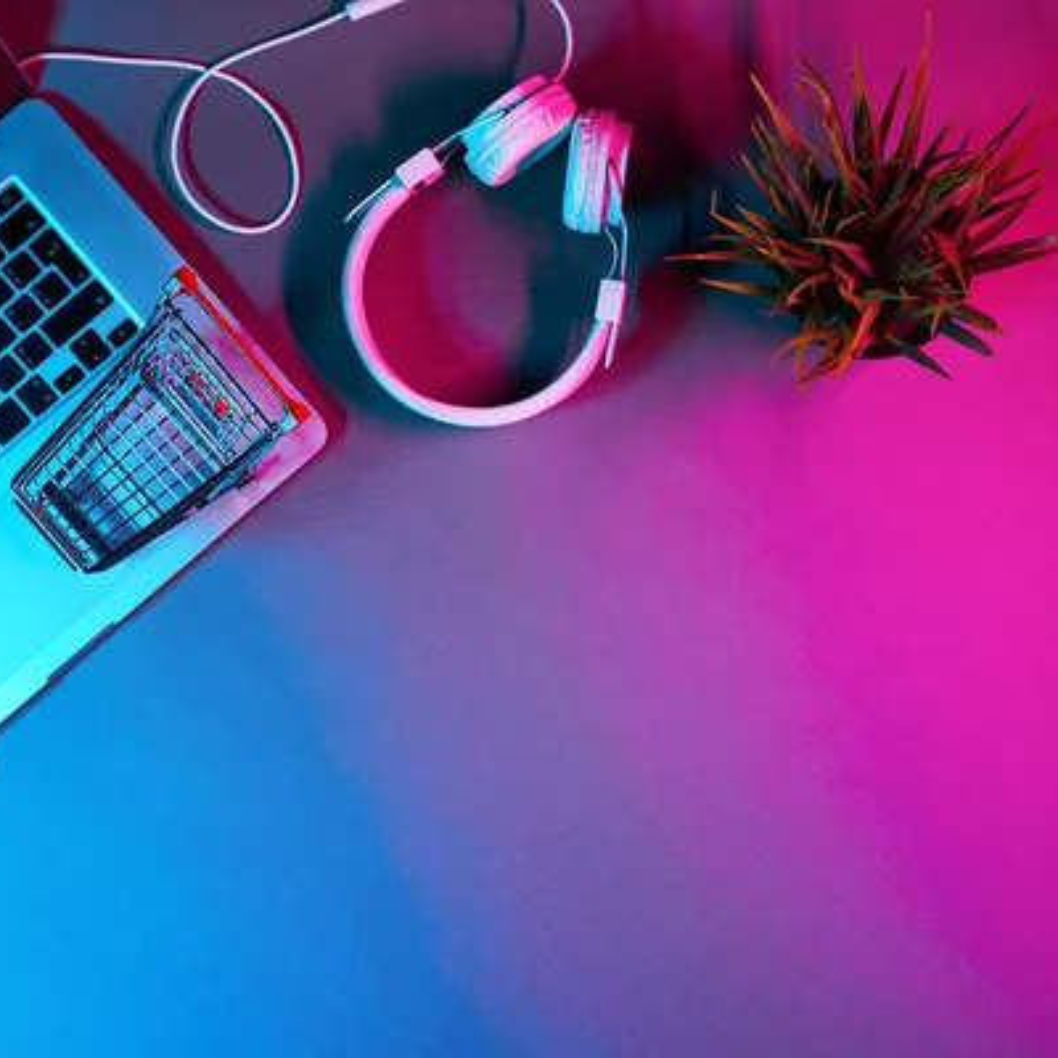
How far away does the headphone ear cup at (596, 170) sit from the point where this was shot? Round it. 94 cm
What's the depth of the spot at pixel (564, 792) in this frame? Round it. 100 cm
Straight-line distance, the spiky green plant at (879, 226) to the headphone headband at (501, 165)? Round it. 20 cm
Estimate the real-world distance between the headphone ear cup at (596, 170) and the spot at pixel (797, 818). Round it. 37 cm
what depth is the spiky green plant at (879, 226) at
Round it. 90 cm
